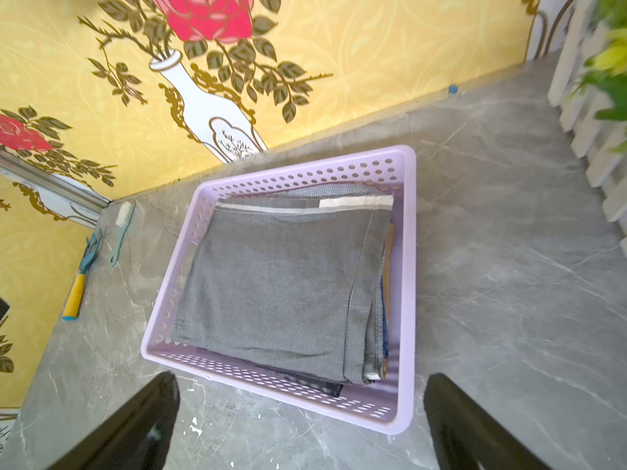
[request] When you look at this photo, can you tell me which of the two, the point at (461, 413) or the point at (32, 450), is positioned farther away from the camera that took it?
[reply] point at (32, 450)
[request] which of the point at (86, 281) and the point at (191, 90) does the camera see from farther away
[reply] point at (86, 281)
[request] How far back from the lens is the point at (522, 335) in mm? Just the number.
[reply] 264
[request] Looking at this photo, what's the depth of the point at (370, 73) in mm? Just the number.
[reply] 415
